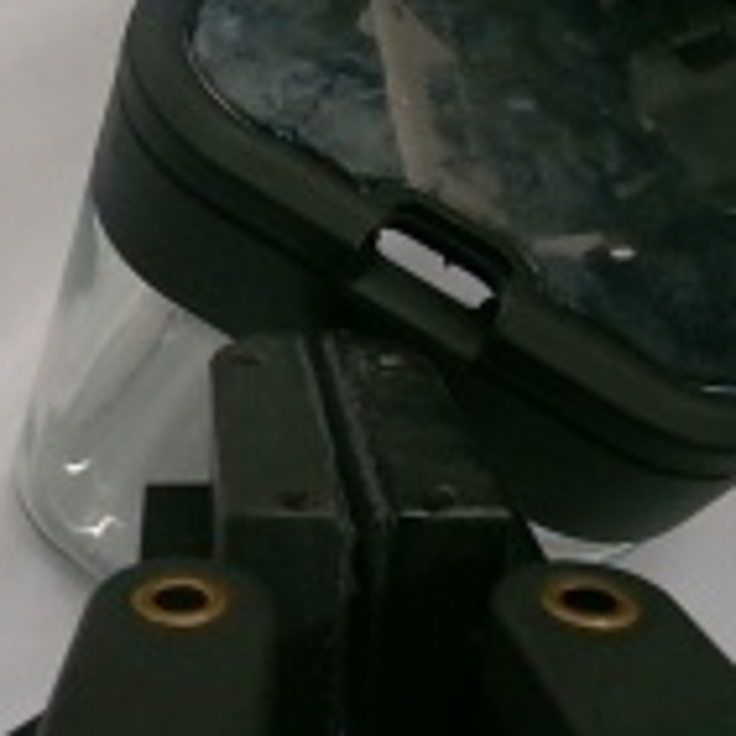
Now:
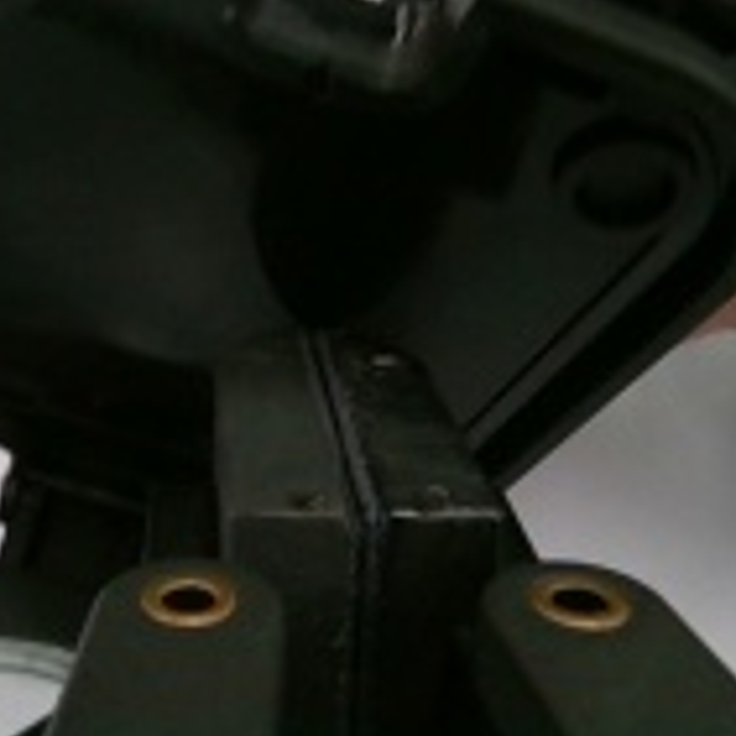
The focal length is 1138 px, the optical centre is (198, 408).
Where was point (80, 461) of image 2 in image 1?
out of view
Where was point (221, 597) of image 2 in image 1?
on the gripper
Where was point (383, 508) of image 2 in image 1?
on the gripper
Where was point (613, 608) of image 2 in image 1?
on the gripper
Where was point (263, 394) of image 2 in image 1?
on the gripper
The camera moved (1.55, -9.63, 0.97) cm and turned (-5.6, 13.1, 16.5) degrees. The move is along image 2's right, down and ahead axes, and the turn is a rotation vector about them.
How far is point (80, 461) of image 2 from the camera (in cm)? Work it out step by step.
In image 1: out of view, so can't triangulate
Depth by eye ≈ 11.7 cm
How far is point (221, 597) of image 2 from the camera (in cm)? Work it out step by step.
In image 1: it moves with the camera, so can't triangulate
Depth by eye ≈ 7.2 cm
